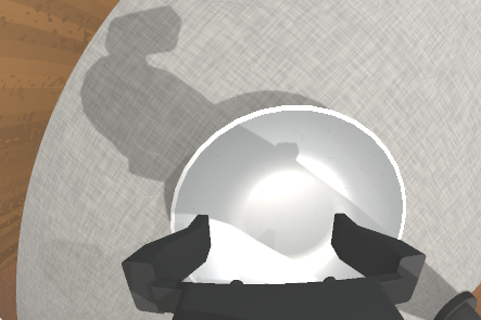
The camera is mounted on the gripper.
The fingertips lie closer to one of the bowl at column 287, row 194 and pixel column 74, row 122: the bowl at column 287, row 194.
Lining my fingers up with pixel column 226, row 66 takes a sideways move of 3.3 cm left.
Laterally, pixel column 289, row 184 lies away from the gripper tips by 1.8 cm right.
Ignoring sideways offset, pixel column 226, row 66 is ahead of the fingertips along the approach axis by 6.0 cm.
